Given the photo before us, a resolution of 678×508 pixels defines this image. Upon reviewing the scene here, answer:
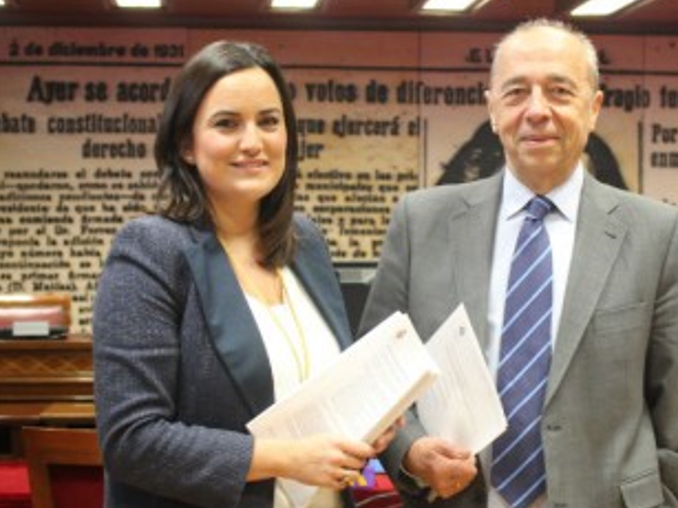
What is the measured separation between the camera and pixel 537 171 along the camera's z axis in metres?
2.15

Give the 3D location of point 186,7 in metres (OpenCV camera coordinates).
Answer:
(-0.94, -1.52, 8.43)

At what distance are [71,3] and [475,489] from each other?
6651 mm

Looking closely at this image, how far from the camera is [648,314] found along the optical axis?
2.09m

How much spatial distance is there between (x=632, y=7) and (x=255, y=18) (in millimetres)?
2519

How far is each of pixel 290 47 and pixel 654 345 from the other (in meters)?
6.77

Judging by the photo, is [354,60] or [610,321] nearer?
[610,321]

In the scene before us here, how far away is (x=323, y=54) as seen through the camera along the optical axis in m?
8.69

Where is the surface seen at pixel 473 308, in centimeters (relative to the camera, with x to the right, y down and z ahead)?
(21, 9, 212)

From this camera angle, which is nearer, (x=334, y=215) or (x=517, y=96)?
(x=517, y=96)

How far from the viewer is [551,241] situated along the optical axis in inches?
85.2

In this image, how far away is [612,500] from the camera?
6.65 feet

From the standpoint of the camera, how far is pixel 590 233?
213cm

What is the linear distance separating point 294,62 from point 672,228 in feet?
21.9

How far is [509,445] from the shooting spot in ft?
6.84

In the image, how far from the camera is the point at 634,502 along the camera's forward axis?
203 cm

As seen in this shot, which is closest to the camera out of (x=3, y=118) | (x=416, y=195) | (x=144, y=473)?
(x=144, y=473)

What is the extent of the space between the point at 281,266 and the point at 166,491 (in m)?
0.39

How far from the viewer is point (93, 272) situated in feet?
28.5

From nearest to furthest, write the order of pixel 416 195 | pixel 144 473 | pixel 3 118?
pixel 144 473, pixel 416 195, pixel 3 118

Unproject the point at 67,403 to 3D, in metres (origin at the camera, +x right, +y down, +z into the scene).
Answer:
(-1.15, 0.63, 5.79)

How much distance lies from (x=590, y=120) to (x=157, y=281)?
0.76 metres

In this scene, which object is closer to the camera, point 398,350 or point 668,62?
point 398,350
